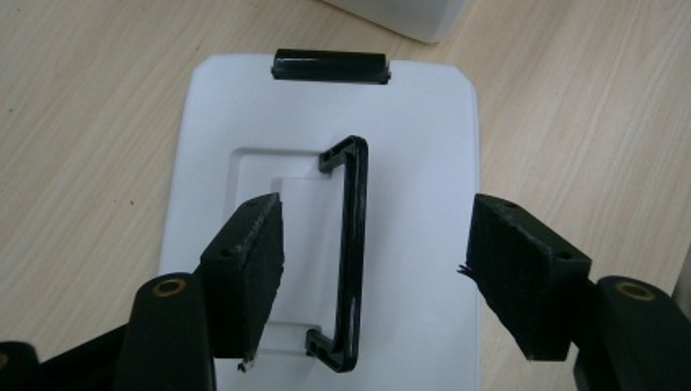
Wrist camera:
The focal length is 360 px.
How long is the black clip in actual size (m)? 0.07 meters
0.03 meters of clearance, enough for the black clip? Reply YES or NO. YES
